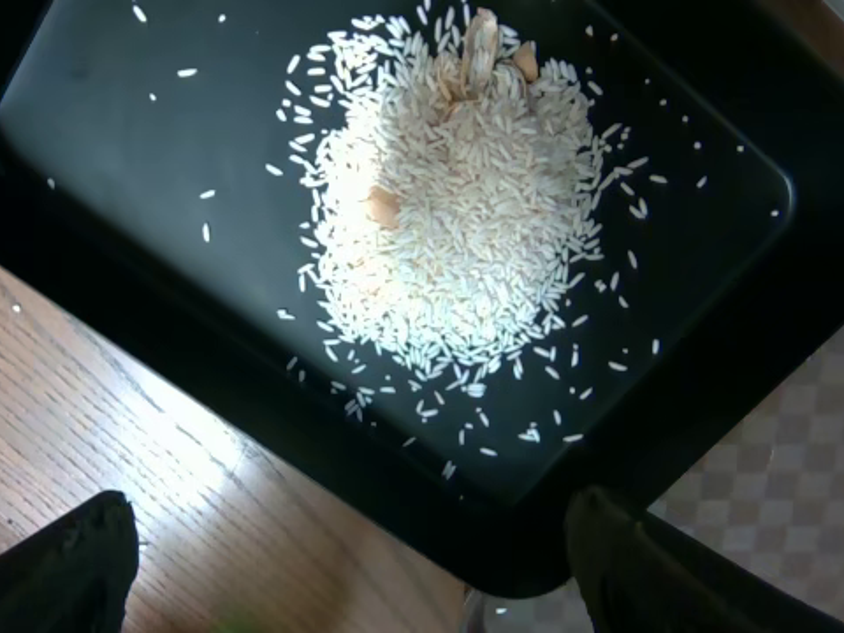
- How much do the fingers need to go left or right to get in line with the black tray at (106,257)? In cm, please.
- Left: 8.9 cm
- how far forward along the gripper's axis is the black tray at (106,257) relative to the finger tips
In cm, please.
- About 12.9 cm
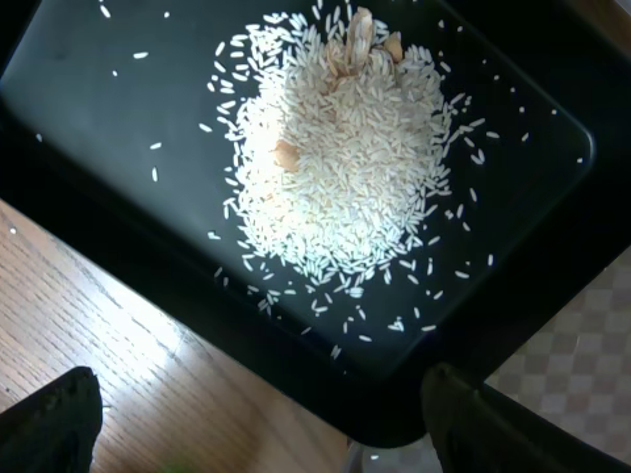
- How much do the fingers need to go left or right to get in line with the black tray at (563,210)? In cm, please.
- Right: 14.6 cm
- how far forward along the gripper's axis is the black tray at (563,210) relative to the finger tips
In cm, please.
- About 11.7 cm
